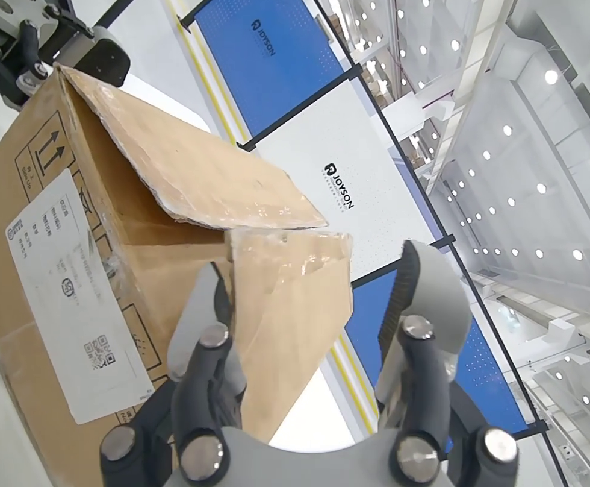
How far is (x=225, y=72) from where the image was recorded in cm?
260.0

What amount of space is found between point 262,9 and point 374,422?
3.49 metres

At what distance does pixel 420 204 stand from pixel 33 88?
2.23m

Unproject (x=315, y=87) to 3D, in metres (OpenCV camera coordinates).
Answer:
(0.154, -1.226, 2.318)

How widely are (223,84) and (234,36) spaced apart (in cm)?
43.3

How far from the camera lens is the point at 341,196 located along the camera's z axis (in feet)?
7.61

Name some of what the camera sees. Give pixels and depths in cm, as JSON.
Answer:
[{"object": "white shipping label", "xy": [73, 290], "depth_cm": 13.4}]

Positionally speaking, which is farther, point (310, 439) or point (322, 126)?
point (322, 126)

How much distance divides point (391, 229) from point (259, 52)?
6.108 ft

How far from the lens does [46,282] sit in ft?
0.47

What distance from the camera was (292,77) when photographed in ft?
7.82

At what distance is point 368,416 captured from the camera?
2134mm

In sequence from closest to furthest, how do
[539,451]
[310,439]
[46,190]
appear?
[46,190]
[310,439]
[539,451]

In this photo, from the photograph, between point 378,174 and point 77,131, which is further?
point 378,174

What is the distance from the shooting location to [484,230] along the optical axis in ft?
23.31

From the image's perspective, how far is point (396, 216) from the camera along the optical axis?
2182mm

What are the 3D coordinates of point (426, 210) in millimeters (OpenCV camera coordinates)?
(972, -227, 2107)

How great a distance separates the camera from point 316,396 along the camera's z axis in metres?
0.55
